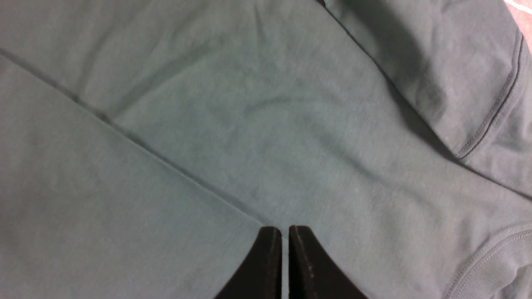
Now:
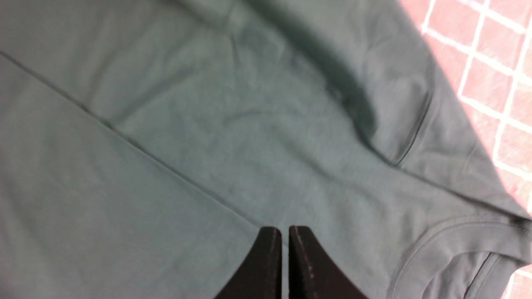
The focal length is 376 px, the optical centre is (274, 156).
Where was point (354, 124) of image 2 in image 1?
[406, 112]
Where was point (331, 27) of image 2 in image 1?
out of view
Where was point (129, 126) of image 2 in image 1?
[130, 119]
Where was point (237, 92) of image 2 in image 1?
[262, 74]
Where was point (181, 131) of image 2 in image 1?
[193, 124]
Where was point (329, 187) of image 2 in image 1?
[372, 189]
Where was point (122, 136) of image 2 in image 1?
[122, 132]
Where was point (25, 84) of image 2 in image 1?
[1, 69]
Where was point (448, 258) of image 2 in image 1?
[512, 271]
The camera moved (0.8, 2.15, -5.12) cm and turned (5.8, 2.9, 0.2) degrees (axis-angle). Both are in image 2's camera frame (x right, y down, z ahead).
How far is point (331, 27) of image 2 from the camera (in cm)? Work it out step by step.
Same point in image 1: out of view, so can't triangulate
Depth ~ 29.5 cm
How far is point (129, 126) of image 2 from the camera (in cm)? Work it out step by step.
Same point in image 1: (130, 119)
Lens distortion: small
Corrected for the turn = (130, 119) rotated by (-5.8, -2.9, -0.2) degrees = (108, 157)
Shift in y = 157 - 126 = 31 px
Pixels from centre = 157 - 156 = 1 px
Depth = (focal length * move down - pixels from centre * move ahead) / shift = (376 * 2.15 - 1 * (-5.12)) / 31 = (808.4 - (-5.12)) / 31 = 813.52 / 31 = 26.2 cm
